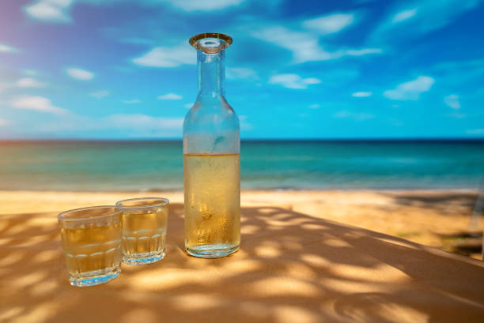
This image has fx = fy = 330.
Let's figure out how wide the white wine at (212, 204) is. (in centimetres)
Somewhere near 6.5 cm.

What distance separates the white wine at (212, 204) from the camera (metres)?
Around 0.390 m.

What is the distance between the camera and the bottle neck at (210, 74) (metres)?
Around 0.406 m.

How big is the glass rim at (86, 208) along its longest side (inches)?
Probably 2.6 in.

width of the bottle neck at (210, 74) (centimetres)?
The bottle neck at (210, 74): about 3.2 cm.

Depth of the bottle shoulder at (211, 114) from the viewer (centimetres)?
The bottle shoulder at (211, 114) sits about 39.8 cm away.

